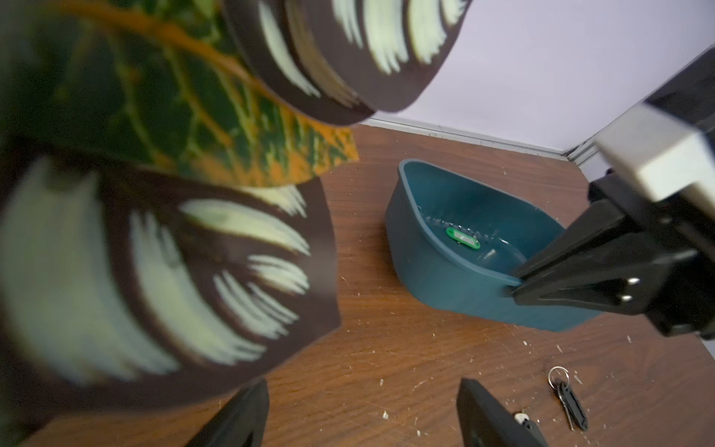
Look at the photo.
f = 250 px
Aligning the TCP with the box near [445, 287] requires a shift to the right.
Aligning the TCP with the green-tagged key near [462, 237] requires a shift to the right.
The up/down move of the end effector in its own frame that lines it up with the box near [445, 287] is 4 cm down.
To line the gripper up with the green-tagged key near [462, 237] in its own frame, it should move 14 cm to the right and 6 cm down.
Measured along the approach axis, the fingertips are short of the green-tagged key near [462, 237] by 24 cm.
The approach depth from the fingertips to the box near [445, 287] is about 10 cm.
